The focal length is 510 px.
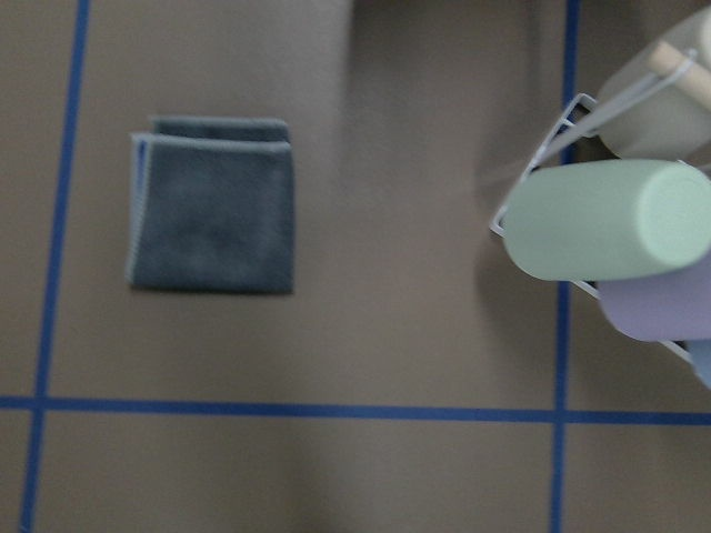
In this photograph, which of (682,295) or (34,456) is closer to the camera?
(682,295)

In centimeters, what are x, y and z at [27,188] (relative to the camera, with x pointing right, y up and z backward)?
(-25.1, 5.8, -39.0)

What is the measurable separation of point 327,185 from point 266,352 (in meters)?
0.14

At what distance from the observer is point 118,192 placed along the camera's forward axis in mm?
395

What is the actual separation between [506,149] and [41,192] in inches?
14.32

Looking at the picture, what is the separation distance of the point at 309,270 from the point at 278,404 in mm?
107

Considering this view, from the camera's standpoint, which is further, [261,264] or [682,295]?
[261,264]

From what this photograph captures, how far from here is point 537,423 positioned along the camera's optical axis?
408mm

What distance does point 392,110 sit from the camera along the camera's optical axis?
41.2 cm

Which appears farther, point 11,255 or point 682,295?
point 11,255

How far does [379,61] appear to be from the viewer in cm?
41.3

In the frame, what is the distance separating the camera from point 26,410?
0.38m

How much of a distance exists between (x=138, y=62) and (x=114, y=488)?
0.33 m

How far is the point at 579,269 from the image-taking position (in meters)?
0.30

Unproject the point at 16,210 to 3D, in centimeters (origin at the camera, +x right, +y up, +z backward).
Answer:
(-25.9, 4.1, -38.9)

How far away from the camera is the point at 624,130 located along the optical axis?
14.69 inches

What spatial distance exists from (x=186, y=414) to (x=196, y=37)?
0.29 meters

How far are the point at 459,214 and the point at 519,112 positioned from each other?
9.8cm

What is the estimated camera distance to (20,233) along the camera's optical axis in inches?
15.29

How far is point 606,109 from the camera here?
346 mm

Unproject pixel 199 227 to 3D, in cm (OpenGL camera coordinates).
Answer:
(-12.0, 2.9, -39.1)
